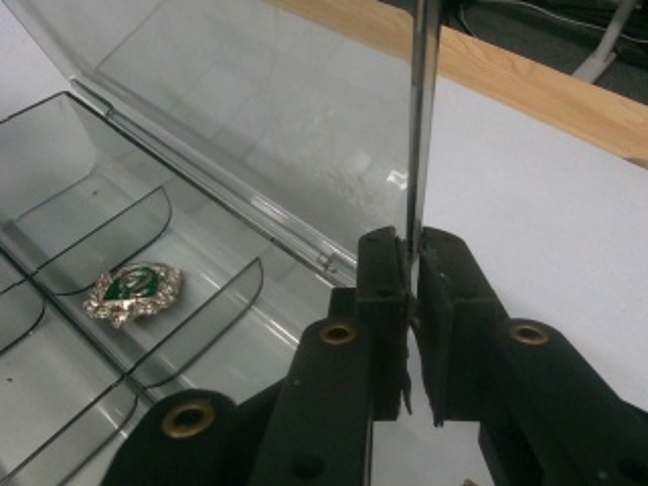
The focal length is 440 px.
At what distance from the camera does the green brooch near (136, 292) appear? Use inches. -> About 7 inches.
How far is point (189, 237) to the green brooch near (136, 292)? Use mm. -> Estimated: 38 millimeters.
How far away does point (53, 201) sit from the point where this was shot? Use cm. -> Somewhere near 22 centimeters.
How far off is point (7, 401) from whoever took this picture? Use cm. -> Maybe 17 centimeters.
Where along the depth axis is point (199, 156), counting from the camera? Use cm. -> About 19 centimeters from the camera.
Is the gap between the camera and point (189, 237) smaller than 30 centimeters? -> Yes
